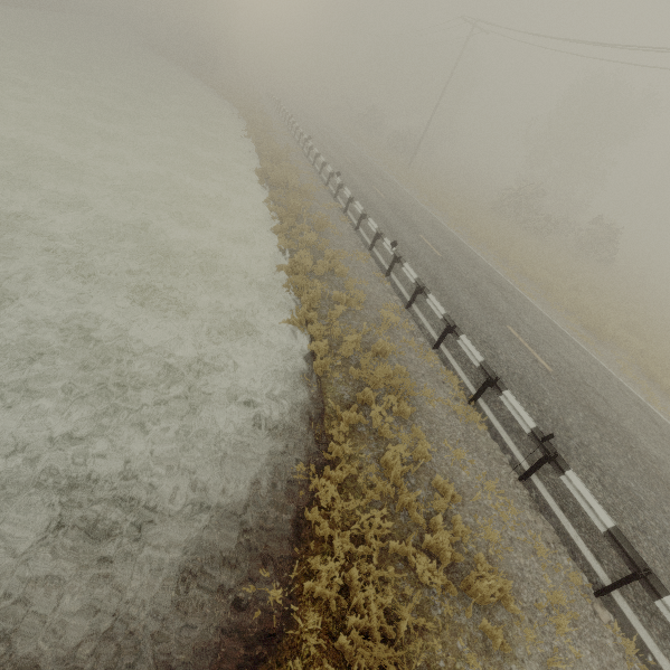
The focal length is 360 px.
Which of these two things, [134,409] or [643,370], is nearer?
[134,409]

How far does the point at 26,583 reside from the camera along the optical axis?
4.19 meters

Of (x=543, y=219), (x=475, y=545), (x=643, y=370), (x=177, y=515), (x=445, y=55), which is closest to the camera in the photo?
(x=177, y=515)

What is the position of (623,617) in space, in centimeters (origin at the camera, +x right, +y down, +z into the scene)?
(457, 448, 589)

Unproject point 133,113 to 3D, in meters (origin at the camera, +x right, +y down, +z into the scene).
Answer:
(-12.68, -13.95, 21.91)

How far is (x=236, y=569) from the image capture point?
4935 mm

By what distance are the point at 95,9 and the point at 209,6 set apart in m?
28.8

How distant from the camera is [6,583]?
413 centimetres

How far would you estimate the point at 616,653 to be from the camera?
5.53 meters

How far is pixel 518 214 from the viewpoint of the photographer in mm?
29657

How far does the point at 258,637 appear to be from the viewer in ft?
14.6

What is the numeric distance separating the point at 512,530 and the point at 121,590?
20.4 ft

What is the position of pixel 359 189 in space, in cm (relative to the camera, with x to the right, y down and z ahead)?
(148, -889, 2165)

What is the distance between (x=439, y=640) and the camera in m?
4.81

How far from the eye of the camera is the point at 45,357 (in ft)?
21.8

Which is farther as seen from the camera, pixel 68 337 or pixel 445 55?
pixel 445 55

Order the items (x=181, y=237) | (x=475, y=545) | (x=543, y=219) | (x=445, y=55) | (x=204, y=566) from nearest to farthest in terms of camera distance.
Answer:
(x=204, y=566), (x=475, y=545), (x=181, y=237), (x=543, y=219), (x=445, y=55)

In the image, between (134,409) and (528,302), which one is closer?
(134,409)
